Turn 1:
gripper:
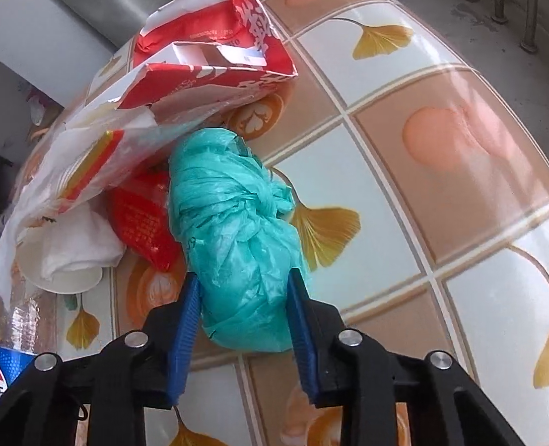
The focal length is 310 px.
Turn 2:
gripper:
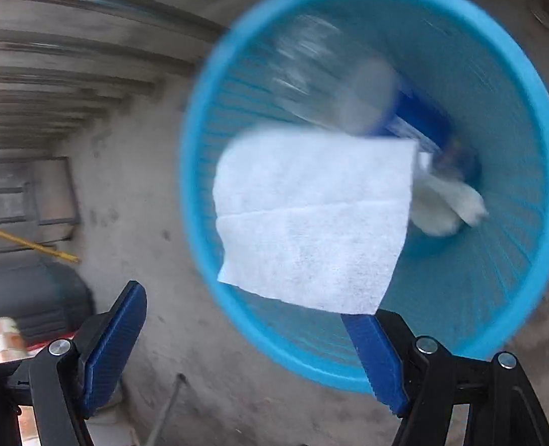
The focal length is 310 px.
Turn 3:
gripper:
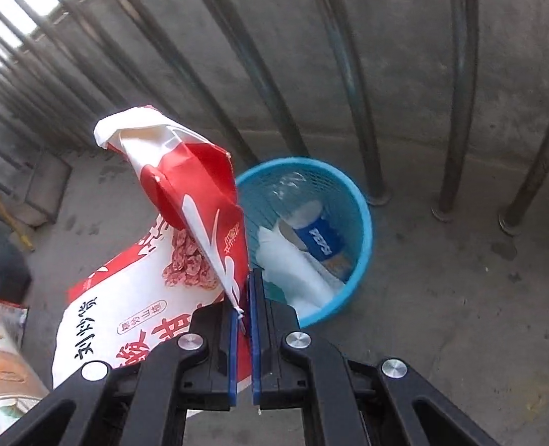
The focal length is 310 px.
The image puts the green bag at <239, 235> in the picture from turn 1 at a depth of 0.110 meters.
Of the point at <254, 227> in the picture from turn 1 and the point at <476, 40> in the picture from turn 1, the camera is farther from the point at <476, 40> in the picture from turn 1.
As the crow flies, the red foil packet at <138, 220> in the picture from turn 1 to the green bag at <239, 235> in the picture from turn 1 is 0.102 meters.
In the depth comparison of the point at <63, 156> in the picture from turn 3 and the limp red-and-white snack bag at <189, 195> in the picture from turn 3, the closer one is the limp red-and-white snack bag at <189, 195> in the picture from turn 3.
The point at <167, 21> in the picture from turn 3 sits 0.528 meters from the camera.
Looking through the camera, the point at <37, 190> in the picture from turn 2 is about 0.900 meters away.
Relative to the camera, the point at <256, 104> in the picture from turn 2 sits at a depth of 0.222 meters.
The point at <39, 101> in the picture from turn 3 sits 0.897 meters from the camera.
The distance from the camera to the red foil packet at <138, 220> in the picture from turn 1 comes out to 0.182 meters.
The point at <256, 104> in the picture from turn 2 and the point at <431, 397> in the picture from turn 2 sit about 0.215 meters from each other.
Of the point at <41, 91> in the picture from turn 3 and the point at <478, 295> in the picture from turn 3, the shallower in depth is the point at <478, 295> in the picture from turn 3.
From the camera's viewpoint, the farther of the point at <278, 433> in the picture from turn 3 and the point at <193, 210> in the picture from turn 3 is the point at <278, 433> in the picture from turn 3.
